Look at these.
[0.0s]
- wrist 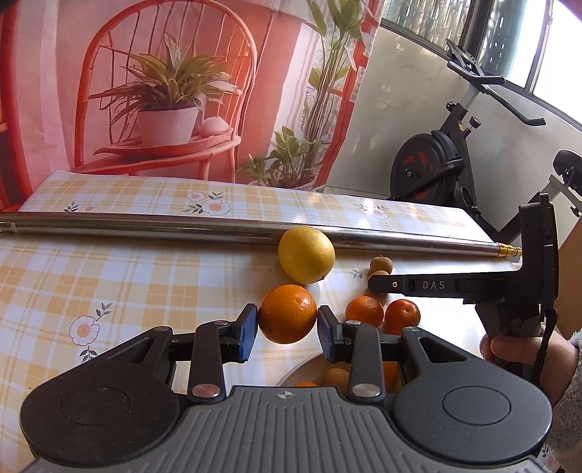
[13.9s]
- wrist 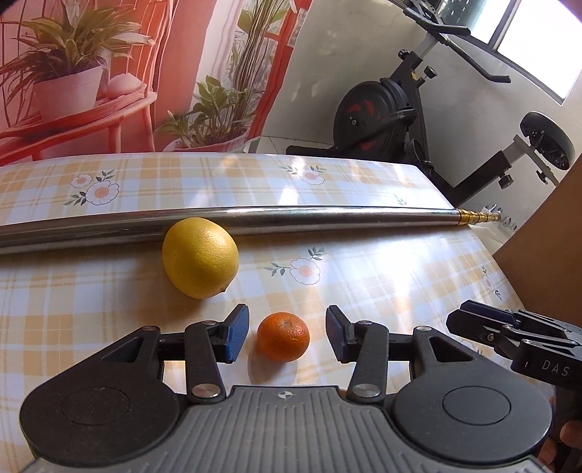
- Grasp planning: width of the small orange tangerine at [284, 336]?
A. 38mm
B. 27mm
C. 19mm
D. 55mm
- A
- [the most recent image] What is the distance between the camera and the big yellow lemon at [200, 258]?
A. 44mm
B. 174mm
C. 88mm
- B
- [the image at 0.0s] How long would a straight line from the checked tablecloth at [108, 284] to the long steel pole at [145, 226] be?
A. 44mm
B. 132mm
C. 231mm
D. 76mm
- D
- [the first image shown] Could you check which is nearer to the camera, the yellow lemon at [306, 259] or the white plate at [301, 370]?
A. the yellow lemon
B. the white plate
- B
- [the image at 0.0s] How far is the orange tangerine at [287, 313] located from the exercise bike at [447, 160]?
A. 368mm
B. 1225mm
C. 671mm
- B
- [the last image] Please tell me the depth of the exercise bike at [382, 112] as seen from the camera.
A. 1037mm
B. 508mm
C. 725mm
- A
